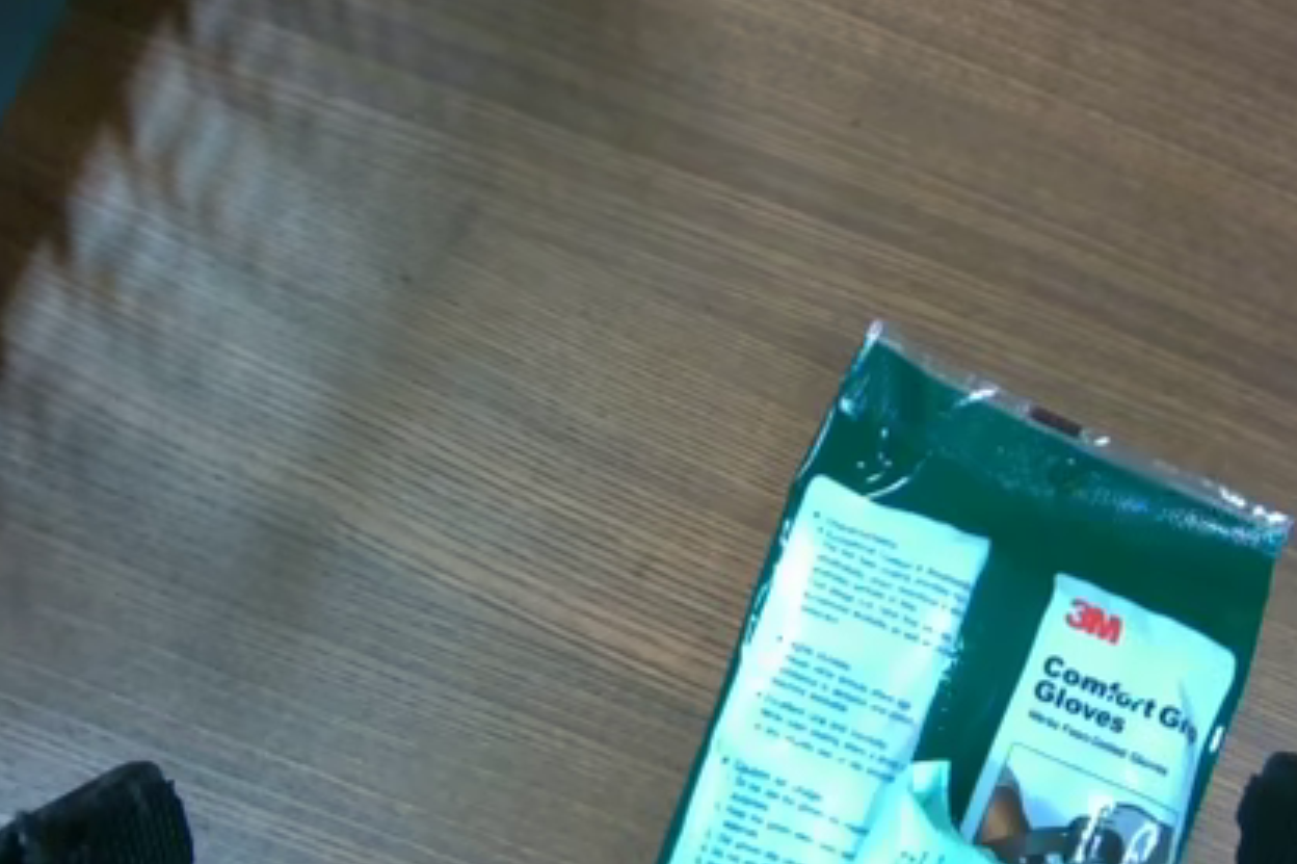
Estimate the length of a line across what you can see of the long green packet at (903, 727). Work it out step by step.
Actual size ≈ 12.8 cm
Endpoints: (730, 665), (1185, 830)
Size in pixels = sqrt((1185 - 730)^2 + (830 - 665)^2) = 484 px
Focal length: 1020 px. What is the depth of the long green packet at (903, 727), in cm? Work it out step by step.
Distance = focal length * actual size / size in pixels = 1020 * 12.8 / 484 = 27.0 cm
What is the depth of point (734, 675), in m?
0.260
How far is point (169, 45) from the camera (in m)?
0.290
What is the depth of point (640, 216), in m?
0.294
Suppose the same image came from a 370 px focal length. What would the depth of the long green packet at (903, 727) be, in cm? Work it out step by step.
Distance = focal length * actual size / size in pixels = 370 * 12.8 / 484 = 9.8 cm
